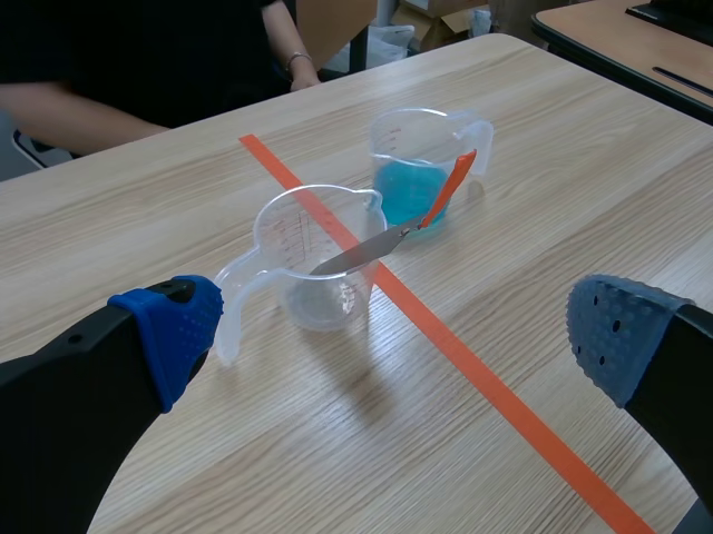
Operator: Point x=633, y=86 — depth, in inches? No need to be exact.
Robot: 27 inches
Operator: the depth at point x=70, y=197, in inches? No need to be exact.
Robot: 17 inches
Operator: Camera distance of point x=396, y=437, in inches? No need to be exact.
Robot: 12 inches
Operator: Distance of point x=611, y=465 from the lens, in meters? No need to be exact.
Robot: 0.29 meters
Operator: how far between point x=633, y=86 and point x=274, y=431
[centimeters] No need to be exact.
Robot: 75 centimeters
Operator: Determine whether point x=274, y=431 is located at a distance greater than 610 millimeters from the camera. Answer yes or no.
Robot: no
